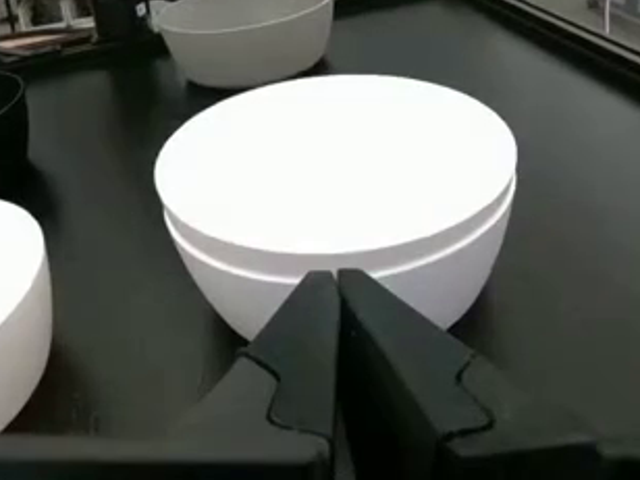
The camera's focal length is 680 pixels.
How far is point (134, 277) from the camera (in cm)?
36.9
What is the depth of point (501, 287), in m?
0.320
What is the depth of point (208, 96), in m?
0.573
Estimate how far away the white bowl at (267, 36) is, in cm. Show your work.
Physical size ≈ 13.8 cm
Edges: (172, 53), (331, 13)
Apparent size = √((331 - 172)² + (53 - 13)²) = 164 px
Depth = focal length × physical size / apparent size = 680 × 13.8 / 164 = 57.2 cm
